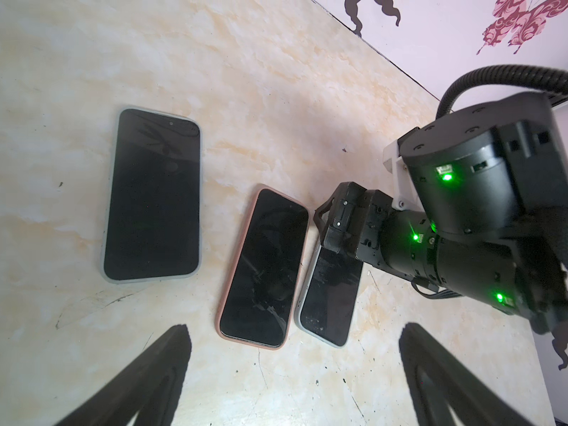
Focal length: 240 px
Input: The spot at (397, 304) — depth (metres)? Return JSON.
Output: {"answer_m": 0.348}
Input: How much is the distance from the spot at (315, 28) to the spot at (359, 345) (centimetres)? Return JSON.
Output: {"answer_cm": 49.2}
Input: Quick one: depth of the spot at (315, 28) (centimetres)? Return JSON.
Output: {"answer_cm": 42.6}
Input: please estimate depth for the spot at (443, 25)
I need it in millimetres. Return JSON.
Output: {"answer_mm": 507}
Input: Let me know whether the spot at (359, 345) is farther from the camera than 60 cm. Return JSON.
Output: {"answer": false}
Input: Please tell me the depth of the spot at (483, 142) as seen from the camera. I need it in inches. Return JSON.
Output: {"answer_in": 4.4}
